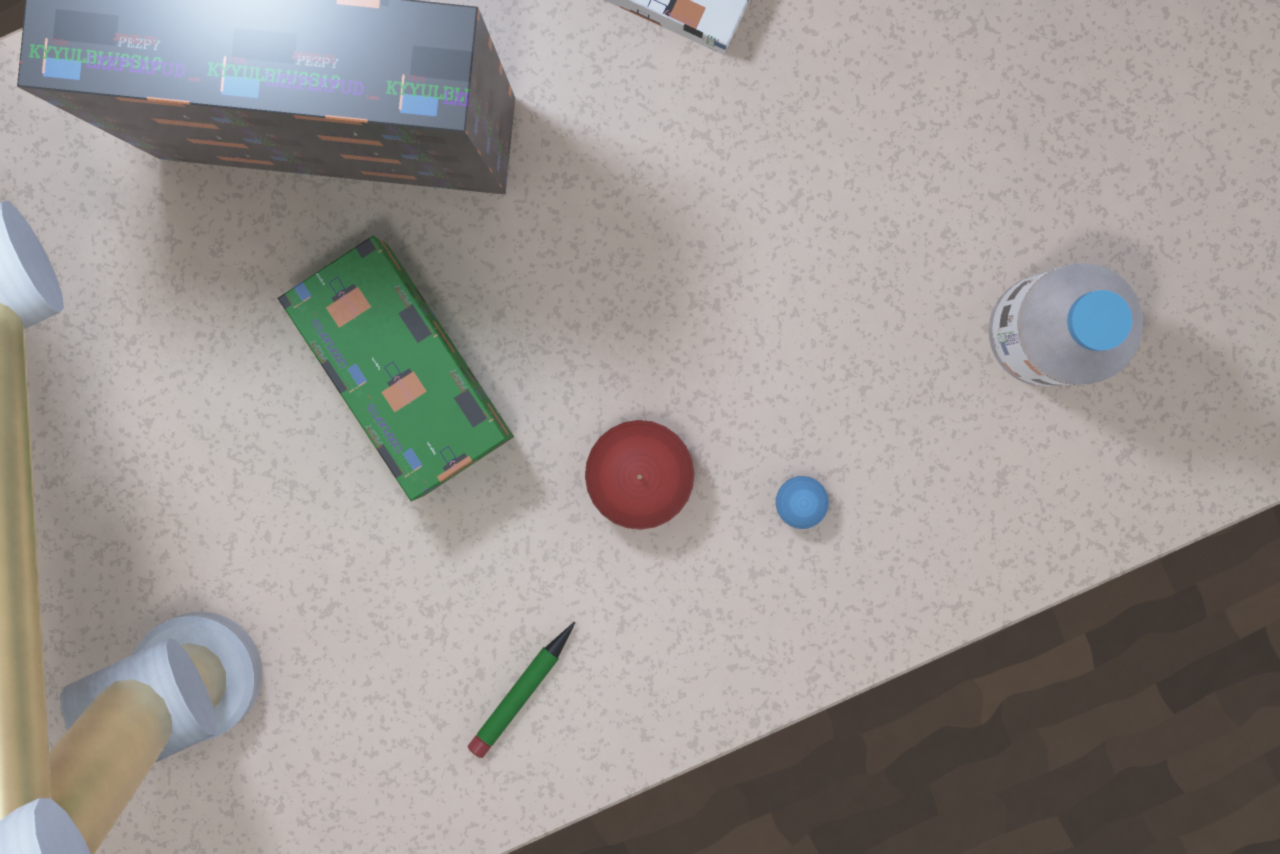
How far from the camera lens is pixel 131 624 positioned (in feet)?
4.089

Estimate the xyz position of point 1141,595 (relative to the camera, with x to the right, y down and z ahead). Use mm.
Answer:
(452, 152, 1963)

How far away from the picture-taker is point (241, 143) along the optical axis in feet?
3.628

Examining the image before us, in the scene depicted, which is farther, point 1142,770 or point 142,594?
point 1142,770

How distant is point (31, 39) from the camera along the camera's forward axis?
0.958 meters

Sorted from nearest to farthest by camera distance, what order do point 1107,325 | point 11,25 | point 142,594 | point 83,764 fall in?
point 83,764 < point 1107,325 < point 142,594 < point 11,25

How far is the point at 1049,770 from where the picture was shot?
6.447ft

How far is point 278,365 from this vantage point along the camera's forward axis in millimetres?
1245

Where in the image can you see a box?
(283, 84)

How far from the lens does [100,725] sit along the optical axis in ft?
3.214

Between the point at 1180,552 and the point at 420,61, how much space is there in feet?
3.917

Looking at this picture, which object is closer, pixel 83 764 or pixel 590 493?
pixel 83 764

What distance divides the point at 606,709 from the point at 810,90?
1.220ft

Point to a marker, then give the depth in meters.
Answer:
[518,695], 1.235 meters

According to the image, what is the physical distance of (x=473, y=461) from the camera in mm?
1191

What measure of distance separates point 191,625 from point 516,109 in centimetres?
34.3

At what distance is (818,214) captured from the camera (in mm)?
1244

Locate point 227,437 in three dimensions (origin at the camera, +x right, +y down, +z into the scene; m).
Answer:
(-0.236, 0.006, 1.245)

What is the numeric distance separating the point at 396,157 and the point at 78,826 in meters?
0.389
